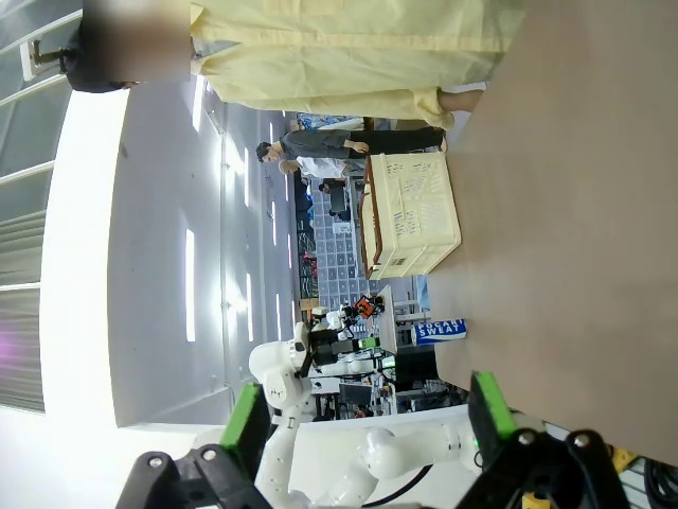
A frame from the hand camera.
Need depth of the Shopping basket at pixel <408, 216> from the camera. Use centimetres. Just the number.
90
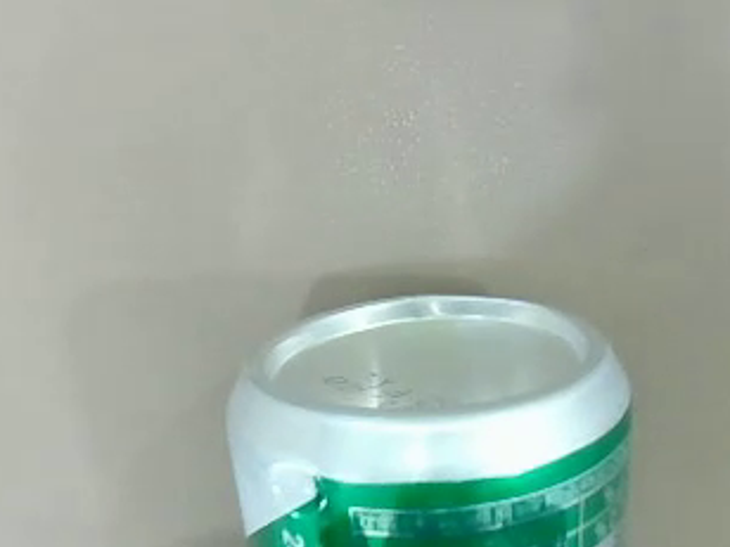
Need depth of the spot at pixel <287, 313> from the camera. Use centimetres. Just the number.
15
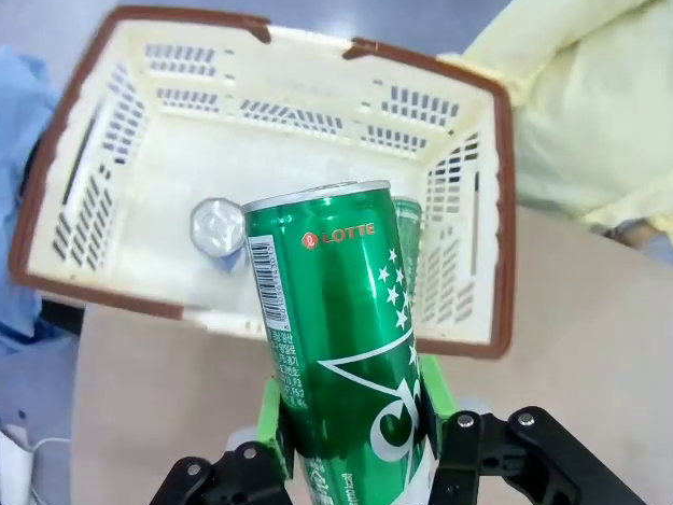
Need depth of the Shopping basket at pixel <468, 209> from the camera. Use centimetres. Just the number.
36
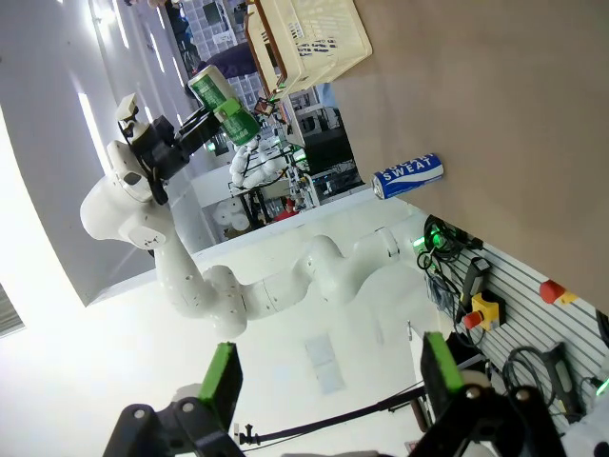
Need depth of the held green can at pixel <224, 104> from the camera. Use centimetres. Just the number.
49
